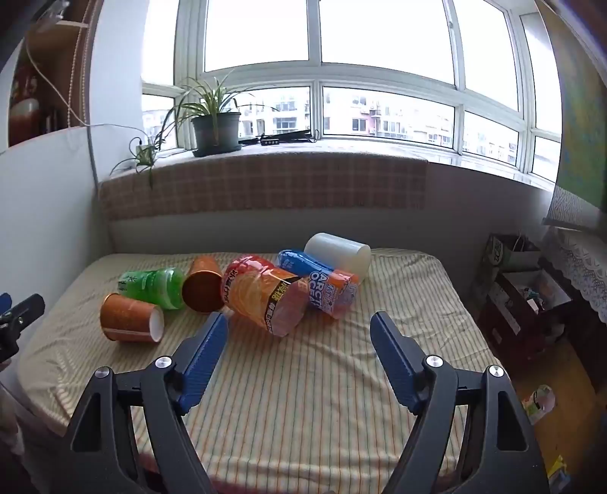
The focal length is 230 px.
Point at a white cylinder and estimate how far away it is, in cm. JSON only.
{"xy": [344, 254], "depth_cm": 34.4}
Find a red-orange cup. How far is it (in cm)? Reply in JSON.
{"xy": [125, 319], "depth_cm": 24.0}
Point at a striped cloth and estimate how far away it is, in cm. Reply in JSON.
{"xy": [302, 412], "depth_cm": 20.2}
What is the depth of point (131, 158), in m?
0.64
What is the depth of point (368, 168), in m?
0.50
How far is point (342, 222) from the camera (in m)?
0.56
